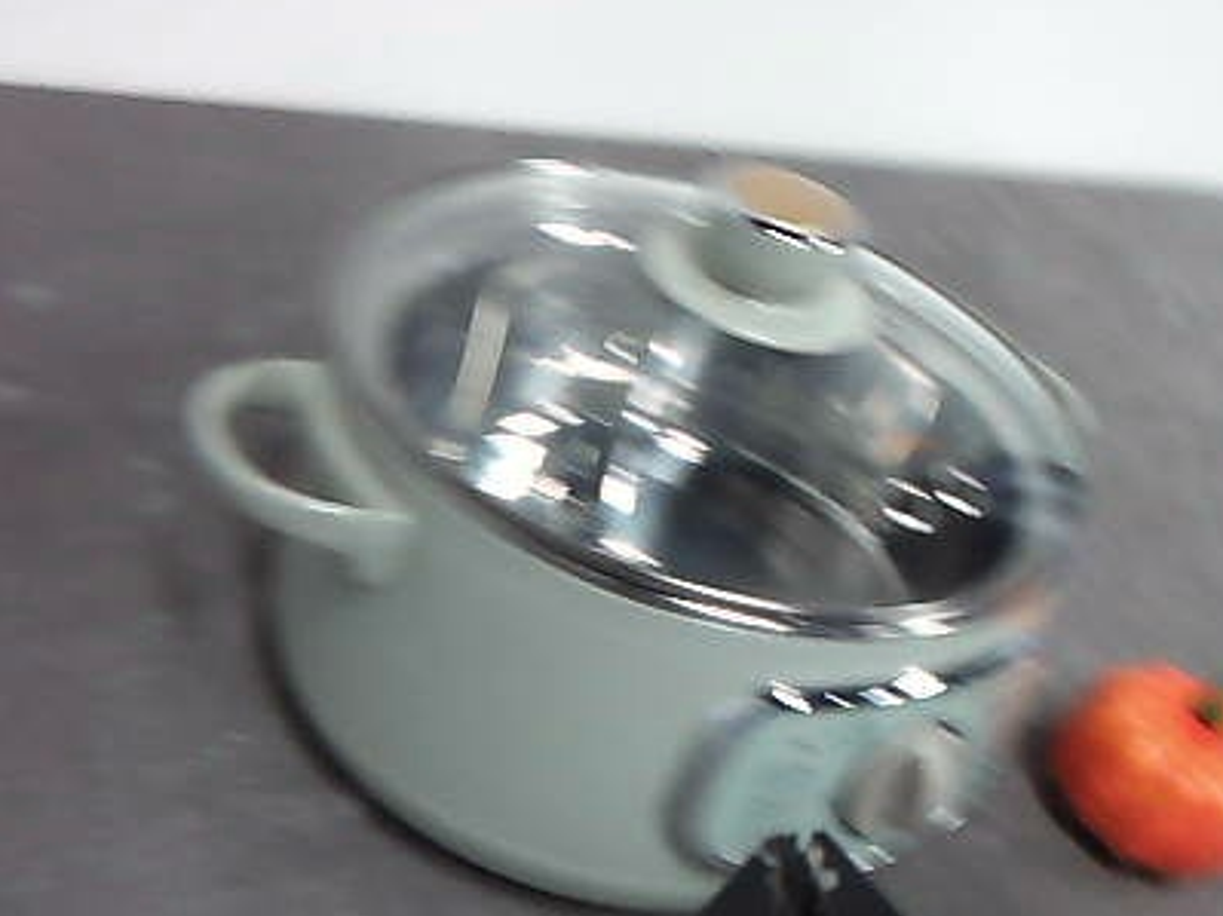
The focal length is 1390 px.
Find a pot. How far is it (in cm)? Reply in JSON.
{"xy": [562, 690], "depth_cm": 35.9}
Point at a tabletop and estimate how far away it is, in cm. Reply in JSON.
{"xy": [41, 877], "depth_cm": 39.0}
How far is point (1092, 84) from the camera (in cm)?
108.7
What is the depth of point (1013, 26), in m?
1.013
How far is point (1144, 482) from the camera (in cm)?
74.9
